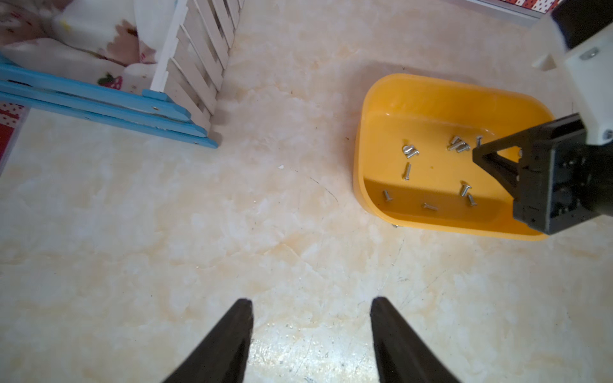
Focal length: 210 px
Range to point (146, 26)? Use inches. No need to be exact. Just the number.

10

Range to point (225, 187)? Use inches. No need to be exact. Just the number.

11

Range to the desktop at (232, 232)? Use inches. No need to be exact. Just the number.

11

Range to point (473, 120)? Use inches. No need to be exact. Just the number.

12

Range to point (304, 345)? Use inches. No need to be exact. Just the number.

10

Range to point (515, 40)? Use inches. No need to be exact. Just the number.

14

